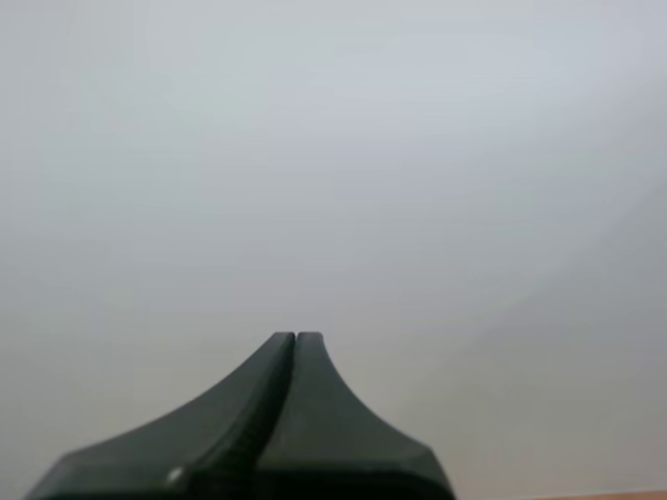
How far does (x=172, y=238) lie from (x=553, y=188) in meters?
0.500

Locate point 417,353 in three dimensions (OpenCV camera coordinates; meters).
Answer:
(0.103, 0.143, 0.542)

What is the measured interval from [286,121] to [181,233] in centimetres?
19.7

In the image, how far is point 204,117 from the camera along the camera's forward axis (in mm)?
509

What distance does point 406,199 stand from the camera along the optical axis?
0.522m

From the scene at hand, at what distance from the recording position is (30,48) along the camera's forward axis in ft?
1.634

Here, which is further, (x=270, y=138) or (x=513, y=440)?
(x=513, y=440)

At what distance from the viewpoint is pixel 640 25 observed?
0.509 m

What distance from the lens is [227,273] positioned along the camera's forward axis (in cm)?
52.8

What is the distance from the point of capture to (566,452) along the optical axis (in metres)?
0.559

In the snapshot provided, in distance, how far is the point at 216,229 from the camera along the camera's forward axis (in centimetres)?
52.2

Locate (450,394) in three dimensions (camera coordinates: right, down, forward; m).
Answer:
(0.150, 0.200, 0.549)

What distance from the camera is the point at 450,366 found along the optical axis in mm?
545

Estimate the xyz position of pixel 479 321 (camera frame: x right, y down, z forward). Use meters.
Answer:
(0.186, 0.099, 0.539)

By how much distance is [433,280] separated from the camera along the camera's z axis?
53.3 cm

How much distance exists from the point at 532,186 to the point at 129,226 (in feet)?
1.718

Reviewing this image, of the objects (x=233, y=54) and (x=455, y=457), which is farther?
(x=455, y=457)

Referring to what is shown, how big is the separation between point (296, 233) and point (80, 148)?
29.4 centimetres

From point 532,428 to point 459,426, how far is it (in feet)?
0.334

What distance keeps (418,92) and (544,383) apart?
0.426 m
